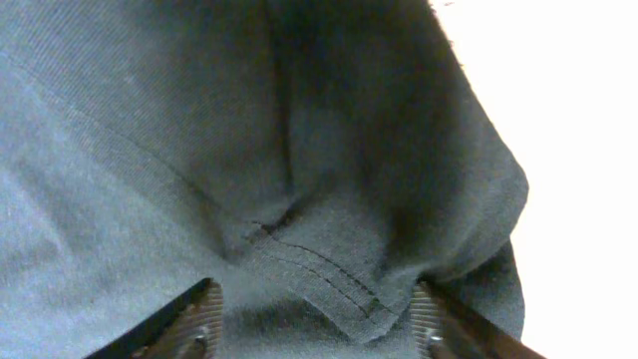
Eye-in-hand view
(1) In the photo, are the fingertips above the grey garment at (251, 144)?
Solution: No.
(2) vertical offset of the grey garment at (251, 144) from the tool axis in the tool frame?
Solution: 3.9 centimeters up.
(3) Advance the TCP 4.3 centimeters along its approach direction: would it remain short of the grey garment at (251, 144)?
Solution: No.
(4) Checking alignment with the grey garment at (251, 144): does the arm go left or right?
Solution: Left.
